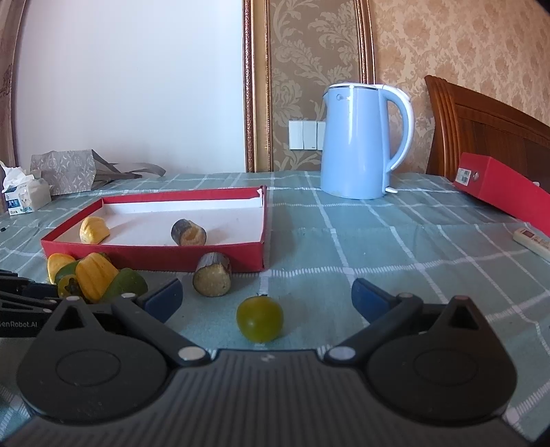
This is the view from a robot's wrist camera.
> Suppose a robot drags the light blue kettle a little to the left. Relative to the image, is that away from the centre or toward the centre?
toward the centre
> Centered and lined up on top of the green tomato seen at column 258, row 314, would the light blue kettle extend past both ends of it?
yes
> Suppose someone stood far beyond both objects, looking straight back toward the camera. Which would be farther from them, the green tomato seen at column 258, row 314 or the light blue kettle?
the green tomato
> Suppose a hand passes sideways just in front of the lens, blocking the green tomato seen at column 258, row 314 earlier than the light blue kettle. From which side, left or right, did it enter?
left
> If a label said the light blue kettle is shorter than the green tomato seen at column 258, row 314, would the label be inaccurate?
yes
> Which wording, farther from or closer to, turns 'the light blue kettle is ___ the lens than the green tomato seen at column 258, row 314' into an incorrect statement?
closer to
